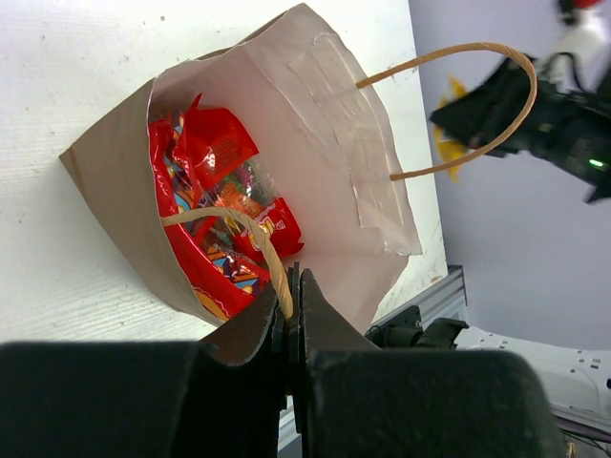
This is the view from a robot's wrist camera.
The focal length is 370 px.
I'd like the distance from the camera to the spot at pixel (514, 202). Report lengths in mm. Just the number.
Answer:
735
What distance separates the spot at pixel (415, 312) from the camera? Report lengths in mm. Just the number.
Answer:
747
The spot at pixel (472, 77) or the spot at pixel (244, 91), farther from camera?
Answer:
spot at pixel (472, 77)
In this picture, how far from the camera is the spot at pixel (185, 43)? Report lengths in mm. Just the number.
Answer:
438
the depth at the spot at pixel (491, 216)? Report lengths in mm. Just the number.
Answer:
775
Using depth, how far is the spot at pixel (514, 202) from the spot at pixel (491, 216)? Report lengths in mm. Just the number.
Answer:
54
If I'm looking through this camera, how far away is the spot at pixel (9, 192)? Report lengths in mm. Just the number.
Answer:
329
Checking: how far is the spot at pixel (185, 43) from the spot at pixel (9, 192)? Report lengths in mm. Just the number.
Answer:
249
